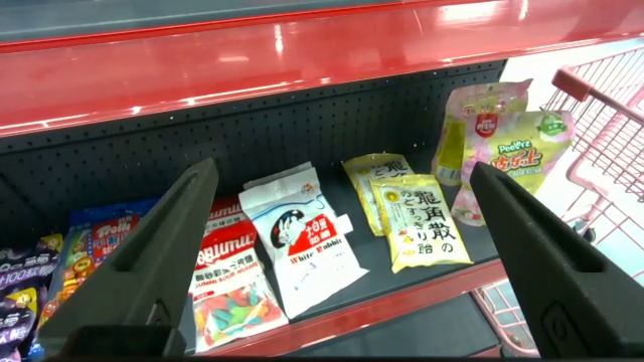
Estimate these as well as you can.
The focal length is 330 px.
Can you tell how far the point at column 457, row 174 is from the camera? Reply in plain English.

The depth is 62.5 centimetres.

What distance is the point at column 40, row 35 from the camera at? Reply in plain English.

I'd estimate 15.3 centimetres.

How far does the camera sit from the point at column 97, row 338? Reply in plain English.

I'd estimate 6.2 centimetres.

